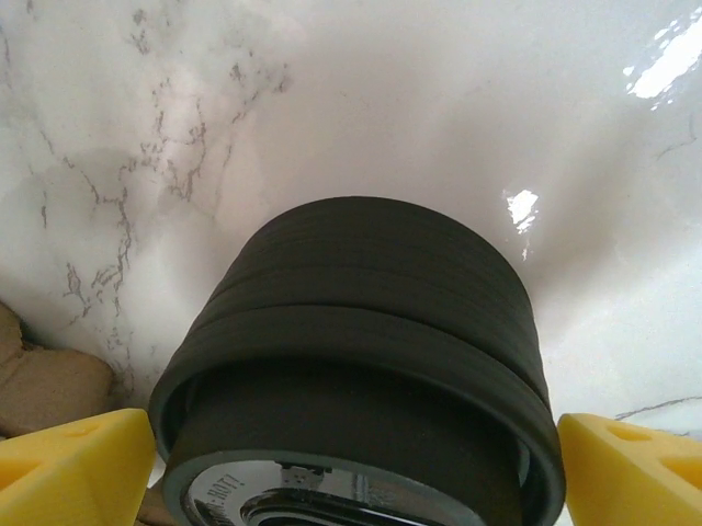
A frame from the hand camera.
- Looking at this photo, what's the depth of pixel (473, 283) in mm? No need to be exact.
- 89 millimetres
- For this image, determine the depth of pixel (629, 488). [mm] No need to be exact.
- 70 millimetres
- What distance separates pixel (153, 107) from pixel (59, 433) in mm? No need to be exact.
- 71 millimetres
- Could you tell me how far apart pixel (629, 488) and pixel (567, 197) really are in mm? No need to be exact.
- 56 millimetres
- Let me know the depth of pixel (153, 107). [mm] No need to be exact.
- 99 millimetres
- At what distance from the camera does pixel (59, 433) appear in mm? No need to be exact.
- 78 millimetres
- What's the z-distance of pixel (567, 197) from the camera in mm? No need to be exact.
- 93 millimetres
